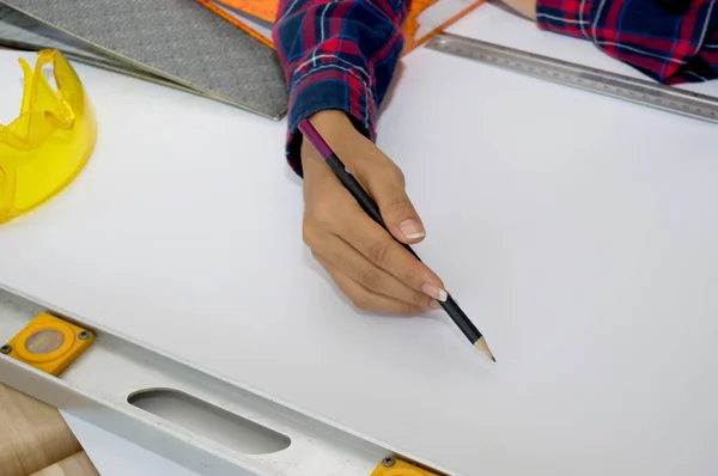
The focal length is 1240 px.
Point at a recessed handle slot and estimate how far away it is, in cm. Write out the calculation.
Position in the image: (210, 421)
Edges: (132, 394), (287, 447)
Apparent size = √((287 − 132)² + (447 − 394)²) = 164 px
Real size ≈ 8.7 cm
Depth = focal length × real size / apparent size = 1240 × 8.7 / 164 = 65.8 cm
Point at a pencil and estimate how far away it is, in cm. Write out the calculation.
Position in the image: (376, 215)
Edges: (302, 122), (493, 359)
Apparent size = √((493 − 302)² + (359 − 122)²) = 304 px
Real size ≈ 16.7 cm
Depth = focal length × real size / apparent size = 1240 × 16.7 / 304 = 68.1 cm
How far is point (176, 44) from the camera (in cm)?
86.9
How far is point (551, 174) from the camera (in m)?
0.759
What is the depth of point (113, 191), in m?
0.781
